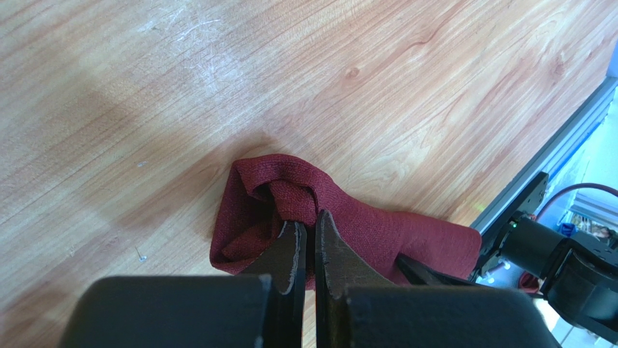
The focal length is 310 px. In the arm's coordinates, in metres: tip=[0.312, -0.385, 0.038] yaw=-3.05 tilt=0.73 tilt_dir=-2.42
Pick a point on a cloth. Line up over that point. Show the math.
Cloth: pixel (280, 190)
Going straight down, the gripper lands at: (282, 193)
Error right in the image ≈ -0.013 m
Error up in the image ≈ 0.015 m
Image right, in the arm's axes = (cos(yaw), sin(yaw)) = (cos(-3.05), sin(-3.05)) = (-0.996, -0.091)
Image up, in the arm's axes = (-sin(yaw), cos(yaw)) = (0.091, -0.996)
Move = error right × image right + error up × image up = -0.013 × (-0.996, -0.091) + 0.015 × (0.091, -0.996) = (0.014, -0.014) m
Goal = tip + move = (0.312, -0.385) + (0.014, -0.014) = (0.326, -0.399) m
Length of the move = √(0.014² + (-0.014)²) = 0.01980 m
Lined up to begin with (within 0.02 m)? 0.01980 < 0.02, so yes
